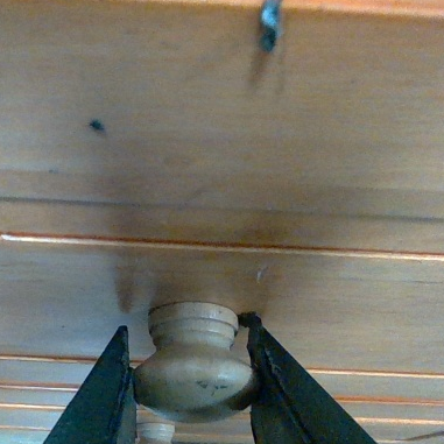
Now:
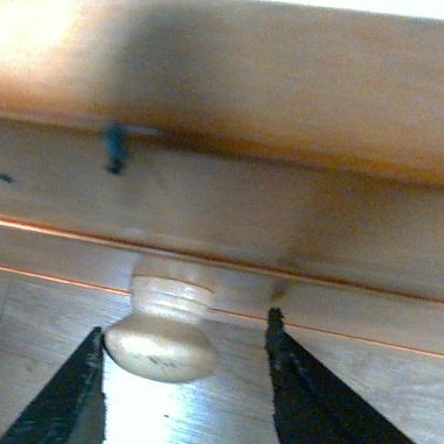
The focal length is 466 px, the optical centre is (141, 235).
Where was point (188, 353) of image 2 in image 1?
moved
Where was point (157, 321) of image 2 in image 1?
moved
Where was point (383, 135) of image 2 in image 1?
out of view
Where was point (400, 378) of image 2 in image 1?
out of view
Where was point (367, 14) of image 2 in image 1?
out of view
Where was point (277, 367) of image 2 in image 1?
on the gripper
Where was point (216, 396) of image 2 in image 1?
out of view
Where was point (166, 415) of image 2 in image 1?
out of view
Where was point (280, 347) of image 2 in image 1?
on the gripper
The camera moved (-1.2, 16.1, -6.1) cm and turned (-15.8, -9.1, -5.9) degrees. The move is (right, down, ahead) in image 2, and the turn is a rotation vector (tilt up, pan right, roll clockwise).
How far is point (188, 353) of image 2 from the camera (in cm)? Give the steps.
Same point in image 1: it moved, so can't triangulate
Depth by eye ≈ 9.2 cm
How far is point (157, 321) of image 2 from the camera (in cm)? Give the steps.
Same point in image 1: it moved, so can't triangulate
Depth by eye ≈ 9.2 cm
